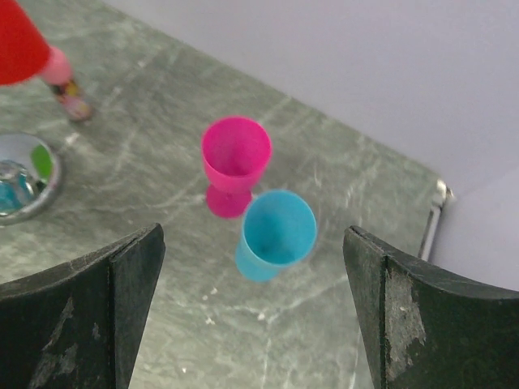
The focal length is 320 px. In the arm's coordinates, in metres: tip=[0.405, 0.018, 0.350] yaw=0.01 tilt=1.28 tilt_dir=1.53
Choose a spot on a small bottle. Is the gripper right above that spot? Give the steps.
Small bottle: at (57, 74)
Where the gripper would land: (227, 293)
Offset right in the picture ≈ -0.254 m
Offset up in the picture ≈ 0.278 m
Picture right, in the arm's axes = (cos(yaw), sin(yaw)) = (cos(0.01), sin(0.01)) = (1.000, 0.010)
Picture up, in the arm's axes = (-sin(yaw), cos(yaw)) = (-0.010, 1.000)
Move = offset right * picture right + offset up * picture up = -0.254 * (1.000, 0.010) + 0.278 * (-0.010, 1.000) = (-0.257, 0.275) m
New position = tip + move = (0.405, 0.018) + (-0.257, 0.275) = (0.148, 0.293) m
Length of the move = sqrt((-0.257)^2 + 0.275^2) = 0.376 m
Lined up (within 0.02 m)? 0.376 >= 0.02, so no
